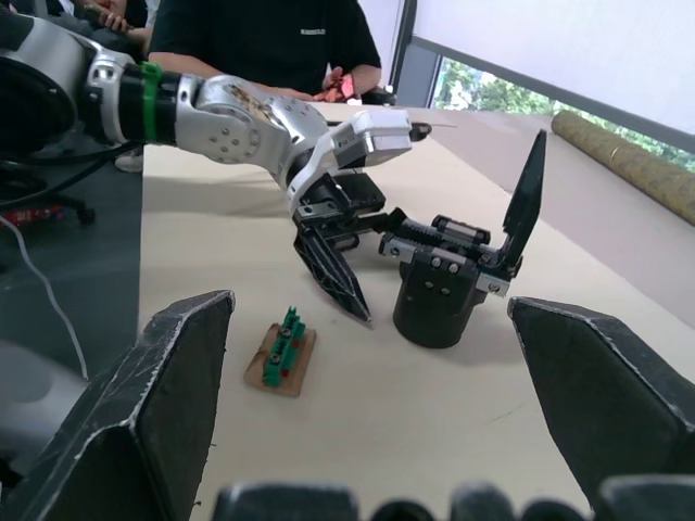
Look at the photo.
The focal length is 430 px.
Which one is closer to the lens, the spot at pixel 161,283 or the spot at pixel 656,428, in this image? Answer in a sentence. Answer: The spot at pixel 656,428 is the nearer one.
Find the real distance, not the image one, between the spot at pixel 42,100 and the spot at pixel 607,100. Tell me briefly. Answer: roughly 36.1 in
Estimate the true distance between the spot at pixel 656,428 and the spot at pixel 144,356. Tell me briefly. Answer: roughly 3.0 in
Straight-line distance, the spot at pixel 161,283 to the spot at pixel 596,467? Answer in a sentence. Answer: It's about 10.3 in.
how far away is the spot at pixel 596,467 from the camera in this shot
Tell me briefly. Answer: Depth: 2.8 in.
Tell me how far into the scene the spot at pixel 362,214 sits, measured from the camera. Tell me briefly. Answer: Looks like 12.1 in.
please estimate depth for the spot at pixel 144,356
Tell me briefly. Answer: About 2.6 in.
Is the spot at pixel 42,100 at a shallower depth than the spot at pixel 607,100? Answer: yes
